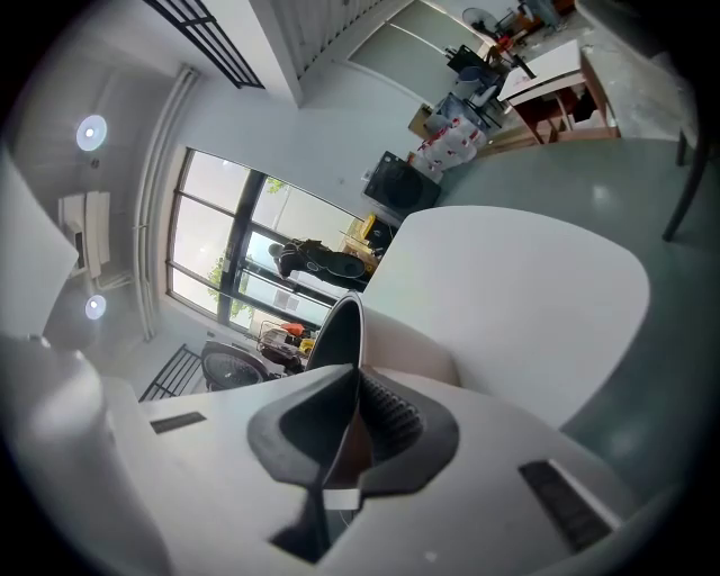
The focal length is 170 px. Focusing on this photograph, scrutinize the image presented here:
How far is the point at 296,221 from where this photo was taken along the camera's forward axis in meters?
2.820

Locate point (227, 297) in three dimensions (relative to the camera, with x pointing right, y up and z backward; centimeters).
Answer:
(-291.2, -28.2, -316.1)

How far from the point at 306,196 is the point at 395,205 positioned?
1.655 metres

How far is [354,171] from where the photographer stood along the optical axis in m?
2.317

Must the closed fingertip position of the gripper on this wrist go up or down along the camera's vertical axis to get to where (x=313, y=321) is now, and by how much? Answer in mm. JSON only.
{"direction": "down", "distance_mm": 766}

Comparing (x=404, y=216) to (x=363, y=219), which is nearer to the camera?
(x=404, y=216)

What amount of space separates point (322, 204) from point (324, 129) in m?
1.194

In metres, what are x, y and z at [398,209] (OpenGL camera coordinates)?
(0.451, 0.891, -1.897)

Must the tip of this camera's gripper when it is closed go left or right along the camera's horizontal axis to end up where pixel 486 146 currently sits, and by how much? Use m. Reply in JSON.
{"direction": "right", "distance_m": 1.485}

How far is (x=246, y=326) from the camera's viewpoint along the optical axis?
3.567 m

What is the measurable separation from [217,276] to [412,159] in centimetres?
424.0

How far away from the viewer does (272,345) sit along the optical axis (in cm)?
302.8

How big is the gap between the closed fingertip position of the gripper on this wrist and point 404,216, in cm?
210.3

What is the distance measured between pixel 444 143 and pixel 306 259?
2.200 meters

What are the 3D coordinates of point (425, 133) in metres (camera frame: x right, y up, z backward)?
(1.025, 2.392, -2.052)

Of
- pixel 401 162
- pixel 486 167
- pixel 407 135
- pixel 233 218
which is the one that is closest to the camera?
pixel 486 167

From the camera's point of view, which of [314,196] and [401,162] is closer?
[401,162]

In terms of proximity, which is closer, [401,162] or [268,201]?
[401,162]

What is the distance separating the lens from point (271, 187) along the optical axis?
251.9 cm

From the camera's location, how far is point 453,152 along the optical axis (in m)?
1.627

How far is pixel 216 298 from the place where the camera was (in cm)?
319.5

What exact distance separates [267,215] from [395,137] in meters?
2.519

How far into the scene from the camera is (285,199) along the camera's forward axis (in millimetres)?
2640

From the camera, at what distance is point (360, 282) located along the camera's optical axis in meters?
2.166

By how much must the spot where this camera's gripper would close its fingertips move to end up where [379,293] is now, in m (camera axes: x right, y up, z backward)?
(0.065, 0.027, -0.416)

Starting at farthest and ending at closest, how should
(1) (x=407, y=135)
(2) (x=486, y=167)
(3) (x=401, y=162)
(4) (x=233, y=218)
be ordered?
(4) (x=233, y=218) > (1) (x=407, y=135) > (3) (x=401, y=162) > (2) (x=486, y=167)

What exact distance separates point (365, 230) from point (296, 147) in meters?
1.678
